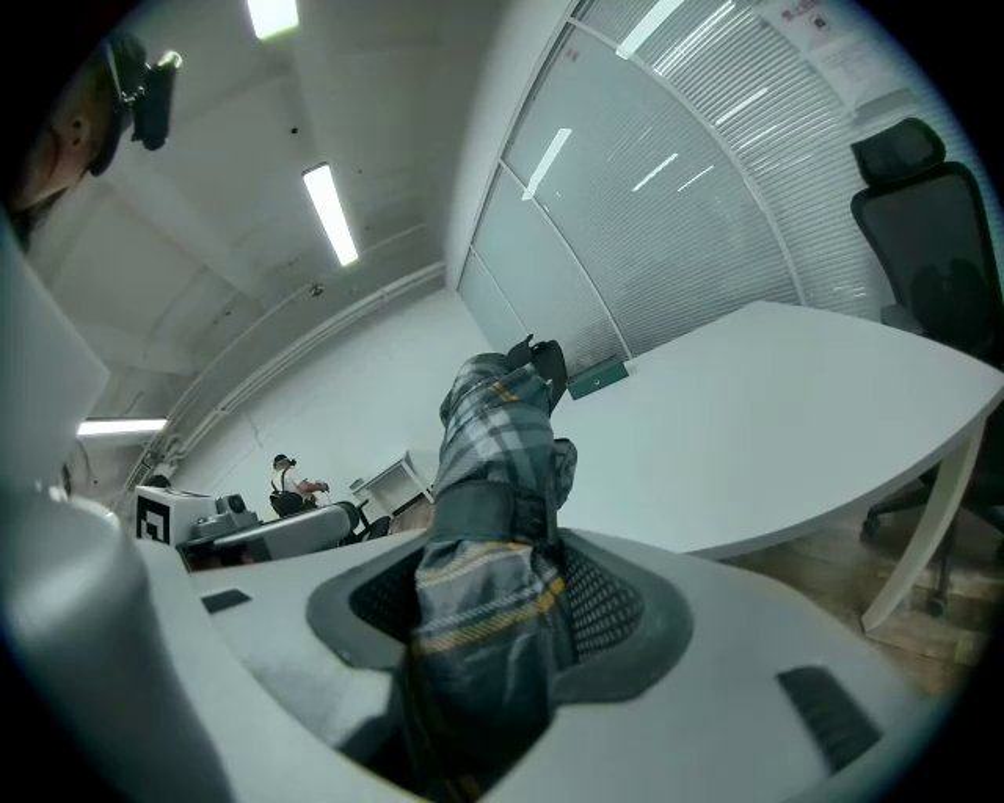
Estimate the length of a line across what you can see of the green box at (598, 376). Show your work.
Real size ≈ 22.2 cm
Opposite edges: (570, 389), (623, 365)
Apparent size = √((623 − 570)² + (389 − 365)²) = 58 px
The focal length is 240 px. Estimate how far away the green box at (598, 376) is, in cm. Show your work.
Depth = focal length × real size ÷ apparent size = 240 × 22.2 ÷ 58 = 91.9 cm
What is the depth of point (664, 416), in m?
0.465
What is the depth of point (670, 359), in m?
0.701
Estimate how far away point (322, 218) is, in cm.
125.7
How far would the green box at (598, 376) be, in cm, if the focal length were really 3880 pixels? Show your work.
Depth = focal length × real size ÷ apparent size = 3880 × 22.2 ÷ 58 = 1485.1 cm
